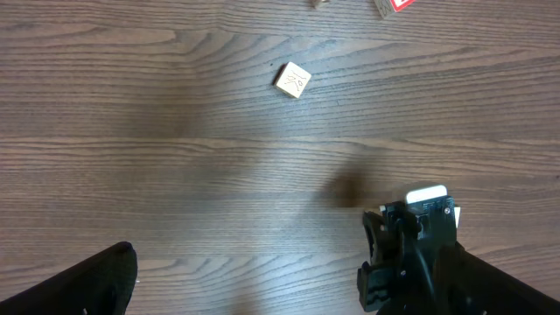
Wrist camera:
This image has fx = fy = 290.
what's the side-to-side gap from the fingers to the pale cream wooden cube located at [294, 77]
1.5 centimeters to the right.
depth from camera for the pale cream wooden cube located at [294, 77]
31.5 centimeters.
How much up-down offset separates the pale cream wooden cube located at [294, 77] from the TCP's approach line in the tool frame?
1.4 centimeters up.
